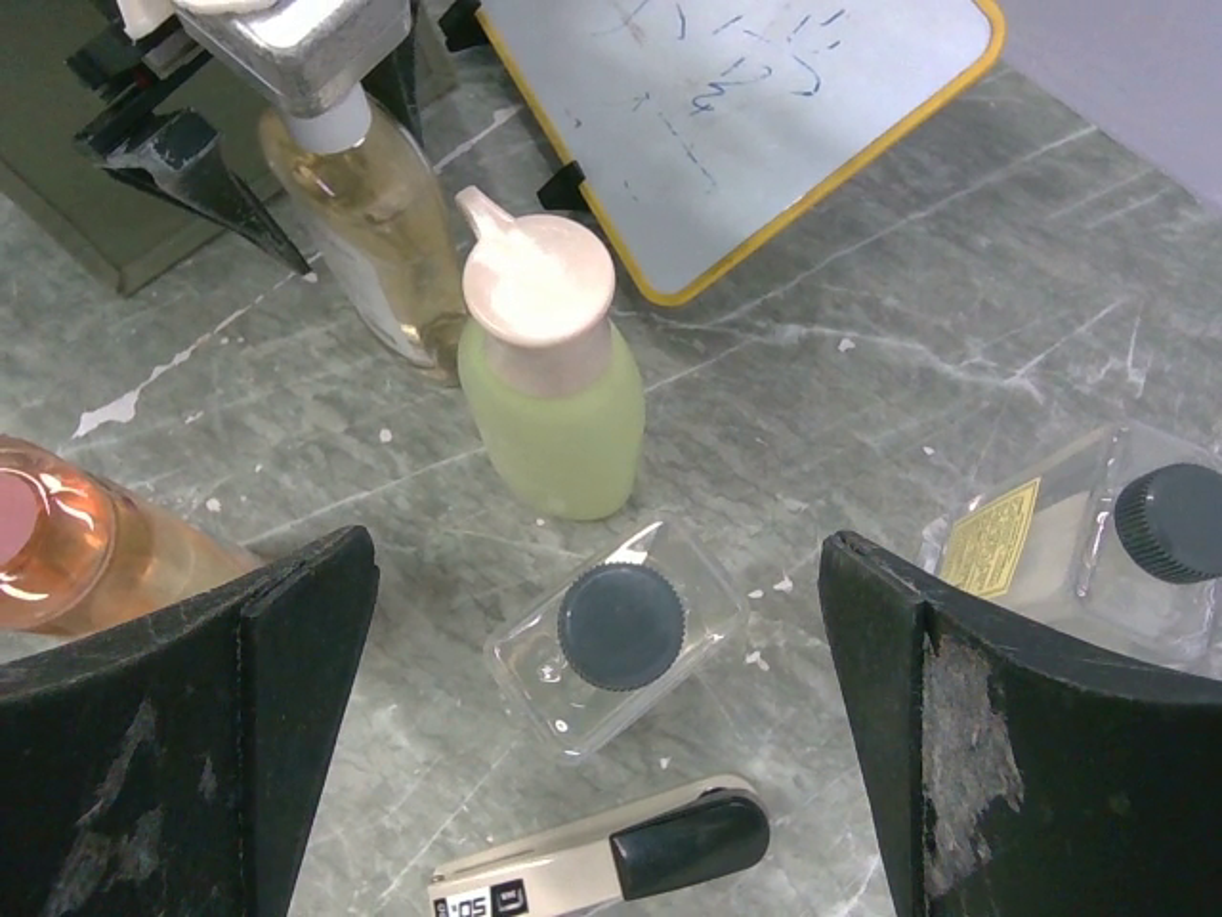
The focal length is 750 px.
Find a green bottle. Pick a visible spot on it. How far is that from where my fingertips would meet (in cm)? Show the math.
Where the fingertips would meet: pixel (609, 538), depth: about 14.9 cm
Green bottle: pixel (548, 373), depth: about 25.0 cm
Ahead = object depth - fingertip depth = 25.0 - 14.9 = 10.1 cm
Right of the fingertips: about -2.2 cm
Down from the fingertips: about -4.3 cm
Distance = sqrt(ahead^2 + right^2 + down^2) = sqrt(10.1^2 + (-2.2)^2 + (-4.3)^2) = 11.2 cm
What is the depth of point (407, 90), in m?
0.291
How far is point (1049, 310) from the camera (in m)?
0.453
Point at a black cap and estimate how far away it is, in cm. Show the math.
Location: (621, 612)
Edges: (558, 627), (684, 627)
Apparent size = 684 - 558 = 126 px
Real size: about 3.5 cm
Distance = focal length * real size / apparent size = 750 * 3.5 / 126 = 20.8 cm
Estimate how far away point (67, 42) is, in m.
0.333
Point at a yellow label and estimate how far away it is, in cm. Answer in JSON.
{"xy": [986, 543], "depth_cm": 31.2}
